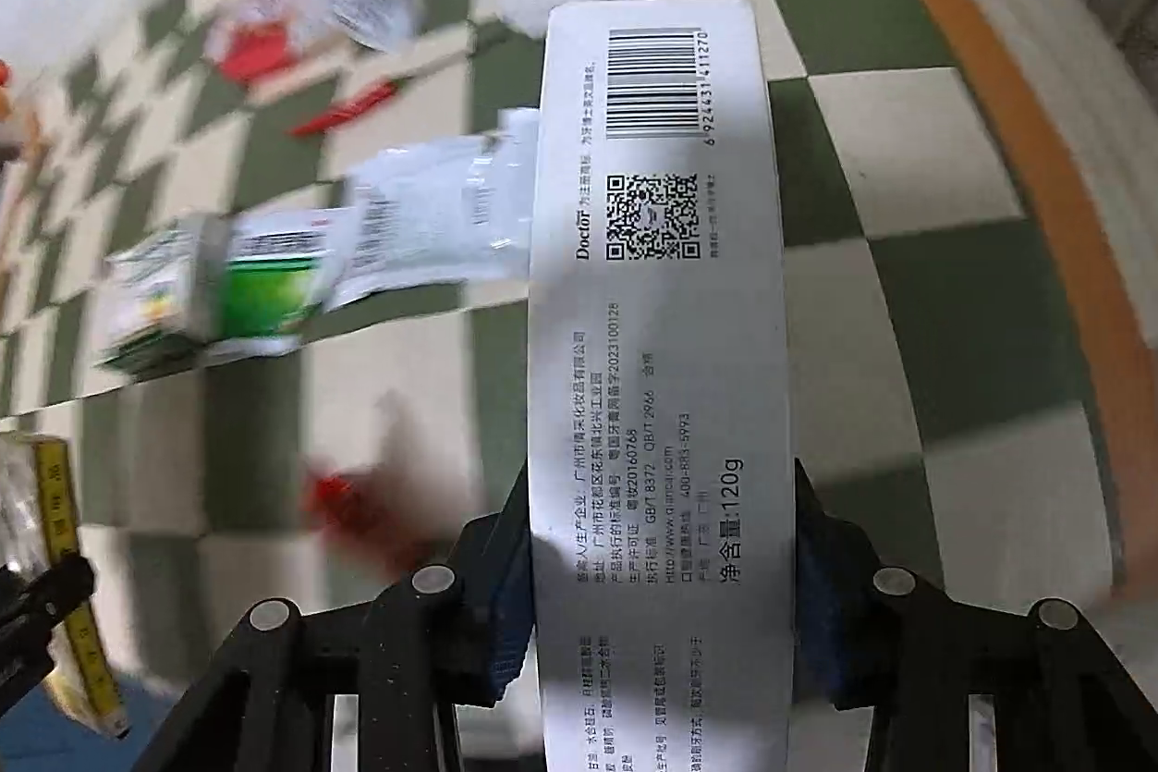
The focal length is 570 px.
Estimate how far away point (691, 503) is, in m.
0.091
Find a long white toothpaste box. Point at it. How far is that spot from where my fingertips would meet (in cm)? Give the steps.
Where the fingertips would meet: at (669, 481), depth ≈ 12.9 cm
Long white toothpaste box: at (661, 345), depth ≈ 9.6 cm
Ahead = object depth - fingertip depth = 9.6 - 12.9 = -3.3 cm
Right of the fingertips ≈ -0.2 cm
Down from the fingertips ≈ -3.3 cm
Distance = √(ahead² + right² + down²) = √((-3.3)² + (-0.2)² + (-3.3)²) = 4.7 cm
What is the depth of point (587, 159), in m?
0.103
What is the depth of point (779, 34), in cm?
23.4
